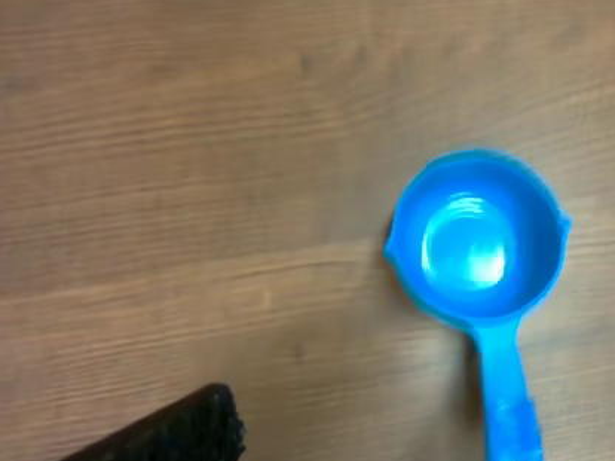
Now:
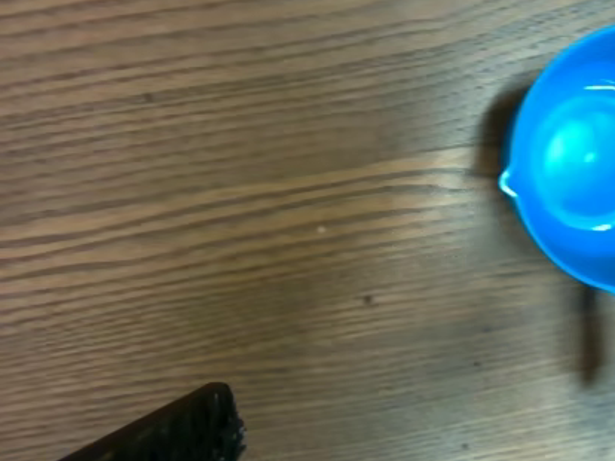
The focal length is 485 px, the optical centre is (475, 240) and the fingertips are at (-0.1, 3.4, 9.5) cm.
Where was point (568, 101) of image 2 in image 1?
[440, 204]
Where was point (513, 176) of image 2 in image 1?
[393, 242]
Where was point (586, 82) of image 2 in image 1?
[451, 192]
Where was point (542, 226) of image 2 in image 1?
[417, 280]
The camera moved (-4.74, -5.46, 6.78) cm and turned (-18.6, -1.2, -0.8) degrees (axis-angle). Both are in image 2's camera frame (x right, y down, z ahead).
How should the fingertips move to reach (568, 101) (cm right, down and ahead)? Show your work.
Match in image 1: (440, 204)
Lens distortion: small
With the camera's turn undone = (440, 204) rotated by (18.6, 1.2, 0.8) degrees = (450, 35)
Shift in x = 450 - 568 = -118 px
Pixels from centre = 450 - 475 = -25 px
Depth = (focal length * move right - pixels from centre * move ahead) / shift = (485 * (-4.74) - (-25) * 6.78) / (-118) = (-2298.9 - (-169.5)) / (-118) = -2129.4 / (-118) = 18.0 cm
Right of the camera = (x - centre x) * depth / focal length = (568 - 475) * 18.0 / 485 = 3.5 cm
Down from the camera = (y - centre y) * depth / focal length = (101 - 240) * 18.0 / 485 = -5.2 cm
Offset = (right, down, depth) - fingertips = (3.5, -5.2, 18.0) - (-0.1, 3.4, 9.5) = (3.6, -8.6, 8.5) cm
If I closed now, would that point be between the fingertips? no
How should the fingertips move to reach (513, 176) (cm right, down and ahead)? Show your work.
Match in image 1: (393, 242)
Lens distortion: small
With the camera's turn undone = (393, 242) rotated by (18.6, 1.2, 0.8) degrees = (400, 78)
Shift in x = 400 - 513 = -113 px
Pixels from centre = 400 - 475 = -75 px
Depth = (focal length * move right - pixels from centre * move ahead) / shift = (485 * (-4.74) - (-75) * 6.78) / (-113) = (-2298.9 - (-508.5)) / (-113) = -1790.4 / (-113) = 15.8 cm
Right of the camera = (x - centre x) * depth / focal length = (513 - 475) * 15.8 / 485 = 1.2 cm
Down from the camera = (y - centre y) * depth / focal length = (176 - 240) * 15.8 / 485 = -2.1 cm
Offset = (right, down, depth) - fingertips = (1.2, -2.1, 15.8) - (-0.1, 3.4, 9.5) = (1.3, -5.5, 6.3) cm
If I closed now, would that point be between the fingertips? no
